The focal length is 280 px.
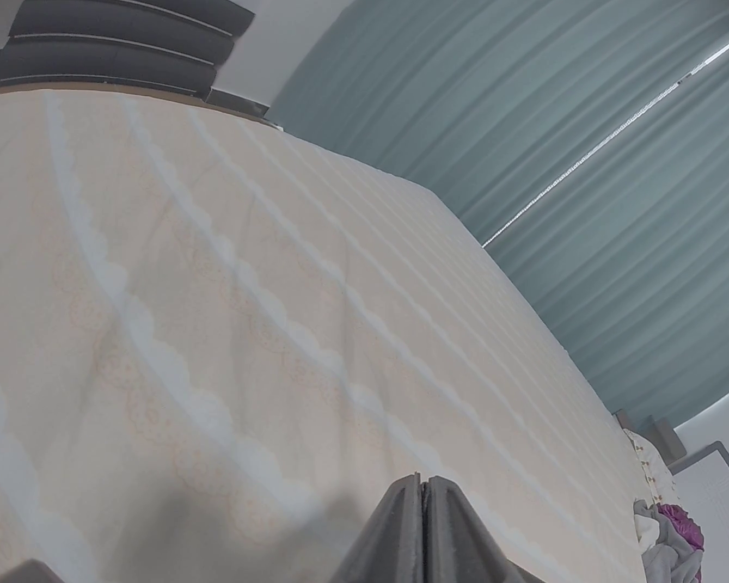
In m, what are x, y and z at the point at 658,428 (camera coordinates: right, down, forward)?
(1.686, 0.744, 0.937)

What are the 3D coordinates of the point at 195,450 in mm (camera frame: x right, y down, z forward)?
(-71, 59, 96)

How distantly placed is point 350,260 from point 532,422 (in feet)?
0.995

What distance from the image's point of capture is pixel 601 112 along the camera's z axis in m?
0.893

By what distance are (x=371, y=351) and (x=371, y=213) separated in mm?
271

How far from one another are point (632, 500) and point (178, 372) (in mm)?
892

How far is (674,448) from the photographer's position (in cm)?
79.8

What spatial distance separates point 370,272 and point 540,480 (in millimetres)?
288

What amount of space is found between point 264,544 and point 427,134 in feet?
5.143

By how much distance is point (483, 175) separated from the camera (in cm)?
123.4

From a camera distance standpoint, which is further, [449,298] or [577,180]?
[577,180]

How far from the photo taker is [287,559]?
3.18 inches

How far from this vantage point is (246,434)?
4.45 inches

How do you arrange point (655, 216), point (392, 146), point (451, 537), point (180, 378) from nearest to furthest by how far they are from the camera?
1. point (451, 537)
2. point (180, 378)
3. point (655, 216)
4. point (392, 146)

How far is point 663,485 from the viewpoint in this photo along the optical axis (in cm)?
55.1

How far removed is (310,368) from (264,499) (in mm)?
78

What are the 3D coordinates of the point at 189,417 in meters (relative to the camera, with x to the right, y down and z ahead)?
(-0.076, 0.049, 0.104)

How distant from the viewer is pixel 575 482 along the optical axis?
0.255 m

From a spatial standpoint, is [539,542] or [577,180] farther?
[577,180]

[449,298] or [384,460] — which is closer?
[384,460]

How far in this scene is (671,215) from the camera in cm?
80.0

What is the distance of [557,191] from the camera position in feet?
3.533

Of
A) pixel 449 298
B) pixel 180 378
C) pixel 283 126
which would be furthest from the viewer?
pixel 283 126
